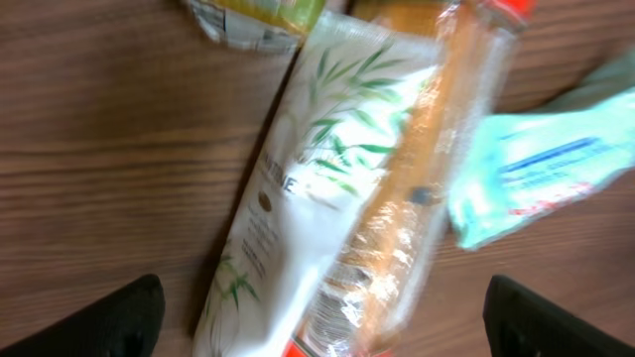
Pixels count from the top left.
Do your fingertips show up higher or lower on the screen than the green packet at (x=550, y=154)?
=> Lower.
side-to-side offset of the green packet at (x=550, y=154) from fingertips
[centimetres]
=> Right: 12.4 centimetres.
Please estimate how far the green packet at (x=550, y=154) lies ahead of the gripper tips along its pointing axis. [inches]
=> 3.5 inches.
